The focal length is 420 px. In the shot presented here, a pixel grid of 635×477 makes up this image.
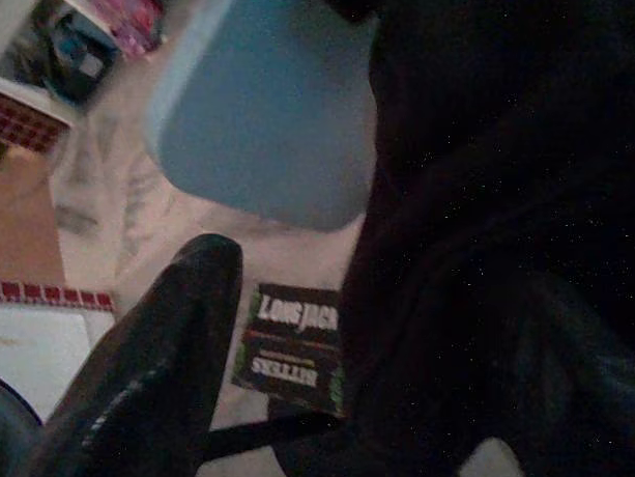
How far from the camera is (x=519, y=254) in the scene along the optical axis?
0.266 ft

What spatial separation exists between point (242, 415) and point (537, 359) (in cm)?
94.3

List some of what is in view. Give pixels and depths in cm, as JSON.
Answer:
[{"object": "dark printed box", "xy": [293, 348], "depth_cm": 72.9}]

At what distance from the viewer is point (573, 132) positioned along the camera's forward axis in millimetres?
72

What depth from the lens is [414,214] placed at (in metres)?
0.094

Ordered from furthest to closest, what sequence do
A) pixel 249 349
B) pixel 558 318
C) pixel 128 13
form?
pixel 128 13
pixel 249 349
pixel 558 318

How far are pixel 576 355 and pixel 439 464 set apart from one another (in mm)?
62

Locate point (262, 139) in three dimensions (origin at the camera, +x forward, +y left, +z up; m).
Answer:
(0.254, 0.033, 0.060)

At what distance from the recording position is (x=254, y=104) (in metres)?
0.238

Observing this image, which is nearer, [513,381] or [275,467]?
[513,381]

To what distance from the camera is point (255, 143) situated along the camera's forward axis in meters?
0.254

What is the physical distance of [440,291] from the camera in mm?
91

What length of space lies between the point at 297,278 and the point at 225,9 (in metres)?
0.748

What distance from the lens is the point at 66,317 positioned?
1.166 meters

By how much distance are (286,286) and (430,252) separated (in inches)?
27.30

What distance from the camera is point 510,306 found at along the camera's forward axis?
0.077 metres

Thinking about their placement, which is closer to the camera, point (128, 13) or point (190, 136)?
point (190, 136)

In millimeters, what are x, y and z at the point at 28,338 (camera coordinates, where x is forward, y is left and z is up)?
(1067, 730, -253)
